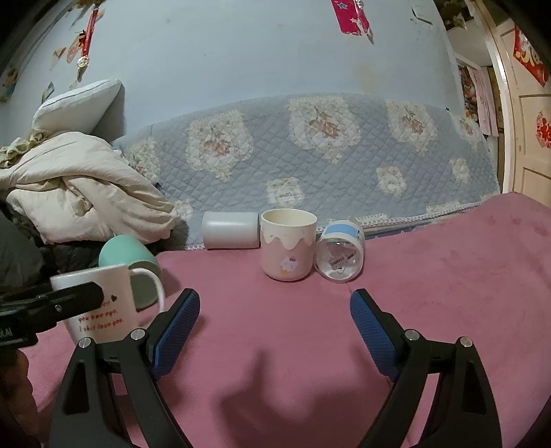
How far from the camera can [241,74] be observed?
0.53m

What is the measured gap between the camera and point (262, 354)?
0.19 meters

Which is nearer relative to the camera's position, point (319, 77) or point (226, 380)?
point (226, 380)

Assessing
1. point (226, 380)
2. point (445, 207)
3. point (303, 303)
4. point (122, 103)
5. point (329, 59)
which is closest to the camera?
point (226, 380)

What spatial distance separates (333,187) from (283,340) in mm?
403

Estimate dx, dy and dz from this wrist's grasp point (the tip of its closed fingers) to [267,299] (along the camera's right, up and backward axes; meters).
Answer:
(-0.011, -0.054, -0.145)

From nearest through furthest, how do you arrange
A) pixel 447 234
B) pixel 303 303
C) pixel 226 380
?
pixel 226 380, pixel 303 303, pixel 447 234

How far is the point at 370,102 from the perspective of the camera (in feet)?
1.57

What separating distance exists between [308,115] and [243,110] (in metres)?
0.18

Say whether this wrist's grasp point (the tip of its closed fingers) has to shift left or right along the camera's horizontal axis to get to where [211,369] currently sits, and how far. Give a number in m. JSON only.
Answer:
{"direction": "left", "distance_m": 0.063}

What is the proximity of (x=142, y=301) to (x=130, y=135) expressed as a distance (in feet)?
2.02

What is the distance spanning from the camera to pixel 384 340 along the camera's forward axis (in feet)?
0.23

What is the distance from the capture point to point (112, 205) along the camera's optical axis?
0.33 m

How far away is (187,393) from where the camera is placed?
14.0 cm

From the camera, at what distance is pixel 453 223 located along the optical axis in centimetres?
40.4

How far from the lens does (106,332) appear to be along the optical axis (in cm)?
11.1

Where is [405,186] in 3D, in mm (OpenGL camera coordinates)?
(357, 125, -490)

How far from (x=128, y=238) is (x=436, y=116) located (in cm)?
87.2

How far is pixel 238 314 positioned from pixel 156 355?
19.5 cm

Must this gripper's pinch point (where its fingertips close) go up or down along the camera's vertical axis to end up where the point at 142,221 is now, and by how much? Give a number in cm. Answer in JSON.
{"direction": "up", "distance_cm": 6.0}

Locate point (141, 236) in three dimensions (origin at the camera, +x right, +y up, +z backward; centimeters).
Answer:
(-28.0, -0.8, -37.8)

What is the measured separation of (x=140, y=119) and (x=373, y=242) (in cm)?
83.7

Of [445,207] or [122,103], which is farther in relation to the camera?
[122,103]

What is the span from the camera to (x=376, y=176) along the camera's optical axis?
0.50 meters

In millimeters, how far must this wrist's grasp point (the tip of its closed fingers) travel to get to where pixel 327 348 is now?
115

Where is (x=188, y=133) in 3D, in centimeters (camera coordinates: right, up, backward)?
(-25.1, 28.5, -52.6)

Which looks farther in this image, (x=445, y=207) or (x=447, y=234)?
(x=445, y=207)
